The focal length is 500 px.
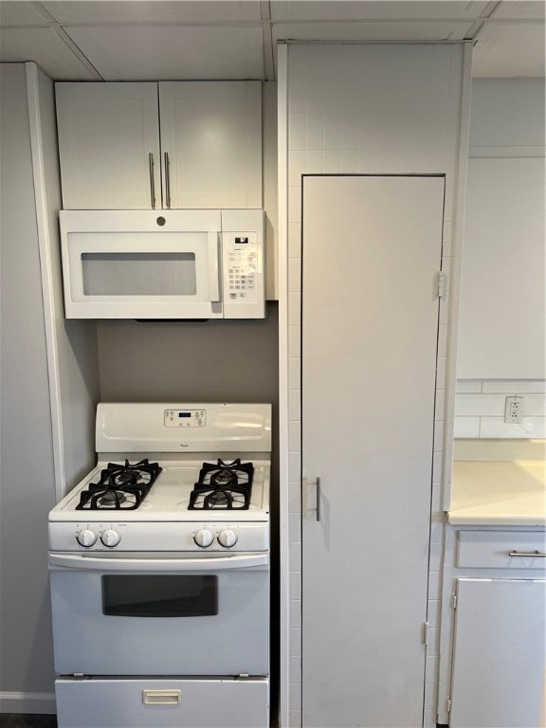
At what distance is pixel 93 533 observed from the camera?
1.56 meters

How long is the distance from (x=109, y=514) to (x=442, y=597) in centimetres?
113

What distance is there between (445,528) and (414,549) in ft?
0.41

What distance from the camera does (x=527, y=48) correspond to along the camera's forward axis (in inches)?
62.4

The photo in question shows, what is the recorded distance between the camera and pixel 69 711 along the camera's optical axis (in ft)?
5.39

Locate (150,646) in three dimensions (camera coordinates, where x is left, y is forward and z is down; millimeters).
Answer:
(400, 1619, 922)

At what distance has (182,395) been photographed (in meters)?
2.13

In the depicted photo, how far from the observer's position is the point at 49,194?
168cm

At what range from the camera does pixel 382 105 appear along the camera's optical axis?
1483 mm

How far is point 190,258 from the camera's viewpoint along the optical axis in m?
1.75

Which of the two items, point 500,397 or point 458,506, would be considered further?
point 500,397

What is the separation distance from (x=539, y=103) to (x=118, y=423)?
6.66 feet

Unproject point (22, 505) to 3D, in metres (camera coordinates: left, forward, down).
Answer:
(0.90, 1.77, 0.51)

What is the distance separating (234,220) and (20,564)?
4.76ft

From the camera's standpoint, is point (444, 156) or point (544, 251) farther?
point (544, 251)

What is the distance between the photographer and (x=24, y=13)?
1.32 metres

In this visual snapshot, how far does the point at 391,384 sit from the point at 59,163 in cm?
138

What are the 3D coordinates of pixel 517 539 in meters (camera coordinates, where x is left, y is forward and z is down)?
(-0.80, 1.62, 0.57)

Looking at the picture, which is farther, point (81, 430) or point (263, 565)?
point (81, 430)

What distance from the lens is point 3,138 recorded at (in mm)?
1616

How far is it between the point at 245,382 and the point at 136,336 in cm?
50
